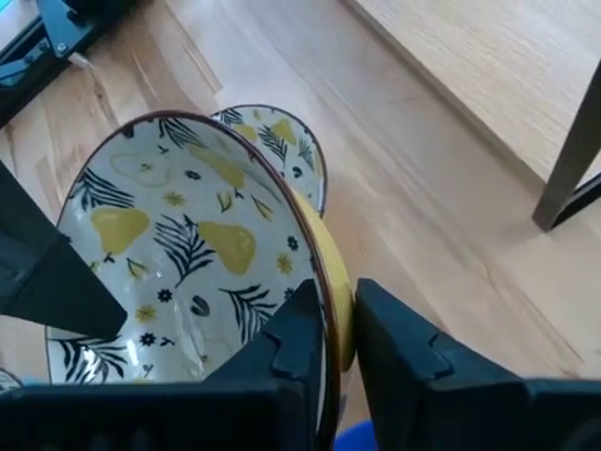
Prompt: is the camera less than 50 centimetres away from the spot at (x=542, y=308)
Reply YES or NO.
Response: YES

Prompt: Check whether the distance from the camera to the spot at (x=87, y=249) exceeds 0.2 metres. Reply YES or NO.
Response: NO

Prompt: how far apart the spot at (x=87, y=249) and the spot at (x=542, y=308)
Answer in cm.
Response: About 21.1 centimetres apart.

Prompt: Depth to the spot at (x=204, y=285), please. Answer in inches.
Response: About 6.0 inches from the camera.

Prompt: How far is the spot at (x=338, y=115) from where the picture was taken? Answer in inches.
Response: Estimated at 11.0 inches.

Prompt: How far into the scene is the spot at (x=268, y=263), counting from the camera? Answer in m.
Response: 0.137 metres from the camera.

